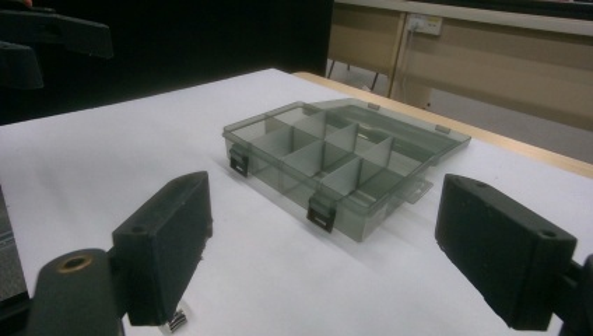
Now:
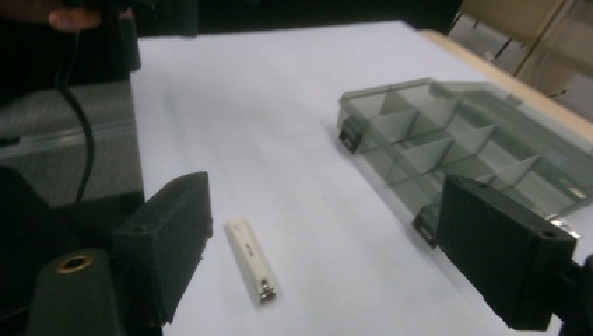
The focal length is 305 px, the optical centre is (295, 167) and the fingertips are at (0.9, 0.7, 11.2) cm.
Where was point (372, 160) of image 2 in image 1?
[265, 177]
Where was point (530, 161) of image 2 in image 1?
[387, 143]
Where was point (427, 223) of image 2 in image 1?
[318, 212]
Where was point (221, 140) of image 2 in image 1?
[111, 197]
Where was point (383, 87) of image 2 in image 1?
[260, 115]
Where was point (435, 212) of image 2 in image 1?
[324, 200]
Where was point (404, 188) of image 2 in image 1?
[297, 192]
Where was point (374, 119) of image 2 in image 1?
[254, 141]
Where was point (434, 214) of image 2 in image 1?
[323, 203]
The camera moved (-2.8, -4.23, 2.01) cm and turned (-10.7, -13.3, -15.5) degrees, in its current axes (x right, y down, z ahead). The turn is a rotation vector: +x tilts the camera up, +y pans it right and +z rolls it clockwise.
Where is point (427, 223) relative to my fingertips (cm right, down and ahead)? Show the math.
Same point in image 1: (318, 212)
Lens distortion: small
Without the rotation = (318, 212) rotated by (10.7, 13.3, 15.5) degrees = (385, 170)
Parallax in y = 170 − 223 = -53 px
Pixels from centre = 170 − 167 = 3 px
Depth = (focal length × move down − pixels from centre × move ahead) ÷ parallax = (305 × (-4.23) − 3 × 2.01) ÷ (-53) = (-1290.15 − 6.03) ÷ (-53) = -1296.18 ÷ (-53) = 24.5 cm
Right of the camera = (x − centre x) × depth ÷ focal length = (427 − 295) × 24.5 ÷ 305 = 10.6 cm
Down from the camera = (y − centre y) × depth ÷ focal length = (223 − 167) × 24.5 ÷ 305 = 4.5 cm
From the fingertips = (right, down, depth) − fingertips = (10.6, 4.5, 24.5) − (0.9, 0.7, 11.2) = (9.7, 3.8, 13.3) cm
Would the fingertips close on that exact spot? no
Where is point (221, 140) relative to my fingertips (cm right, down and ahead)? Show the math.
Same point in image 1: (111, 197)
Lens distortion: small
Without the rotation = (111, 197) rotated by (10.7, 13.3, 15.5) degrees = (201, 103)
Parallax in y = 103 − 140 = -37 px
Pixels from centre = 103 − 167 = -64 px
Depth = (focal length × move down − pixels from centre × move ahead) ÷ parallax = (305 × (-4.23) − (-64) × 2.01) ÷ (-37) = (-1290.15 − (-128.64)) ÷ (-37) = -1161.51 ÷ (-37) = 31.4 cm
Right of the camera = (x − centre x) × depth ÷ focal length = (221 − 295) × 31.4 ÷ 305 = -7.6 cm
Down from the camera = (y − centre y) × depth ÷ focal length = (140 − 167) × 31.4 ÷ 305 = -2.8 cm
From the fingertips = (right, down, depth) − fingertips = (-7.6, -2.8, 31.4) − (0.9, 0.7, 11.2) = (-8.5, -3.5, 20.2) cm
Would the fingertips close on that exact spot? no
